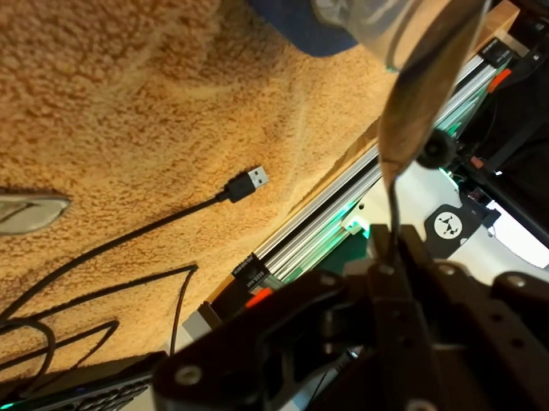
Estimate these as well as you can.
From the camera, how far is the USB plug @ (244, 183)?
Roughly 27.3 centimeters.
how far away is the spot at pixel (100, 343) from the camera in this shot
Roughly 33.8 centimeters.
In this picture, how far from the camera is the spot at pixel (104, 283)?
Roughly 24.8 centimeters.
